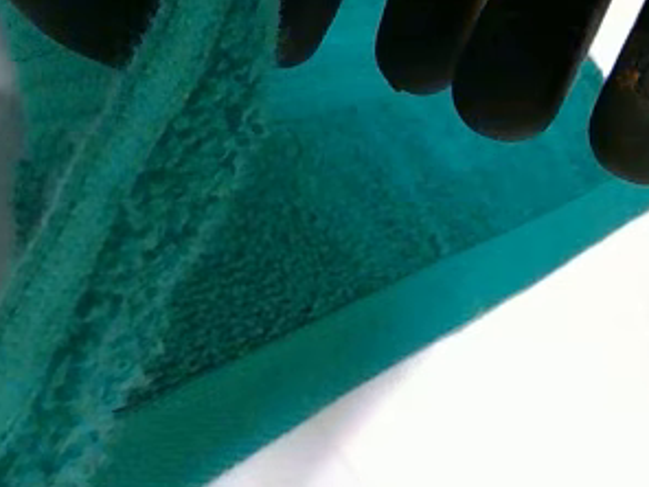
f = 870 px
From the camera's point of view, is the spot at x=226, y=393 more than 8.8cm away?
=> yes
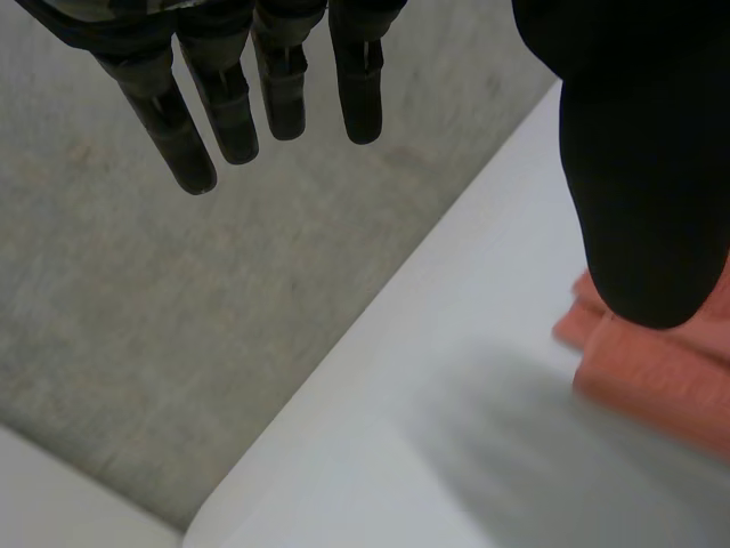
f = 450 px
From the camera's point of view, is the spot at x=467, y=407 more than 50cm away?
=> no
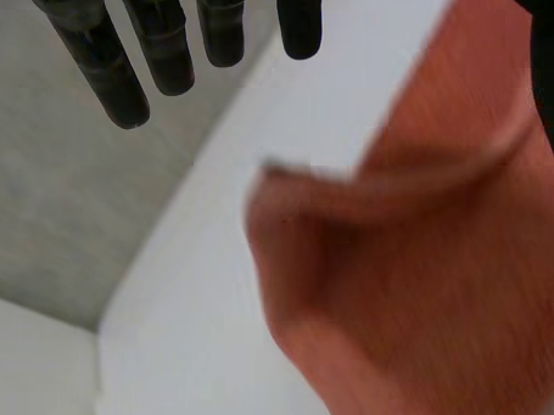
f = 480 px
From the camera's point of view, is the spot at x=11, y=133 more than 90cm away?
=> no
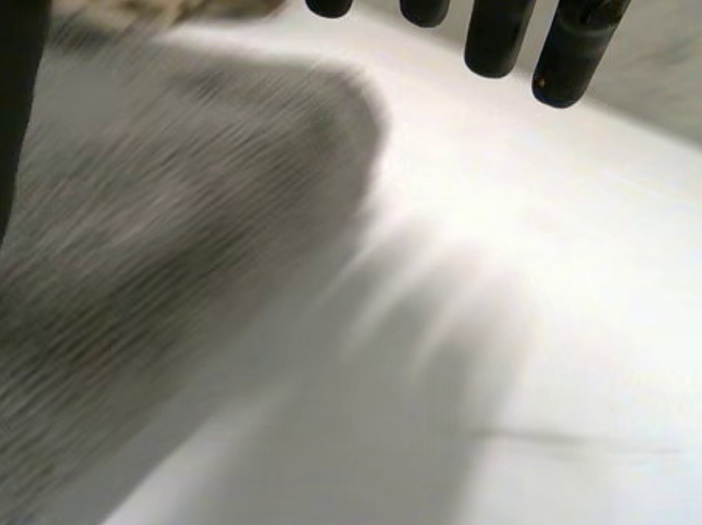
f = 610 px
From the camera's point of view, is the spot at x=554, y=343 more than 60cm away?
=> no
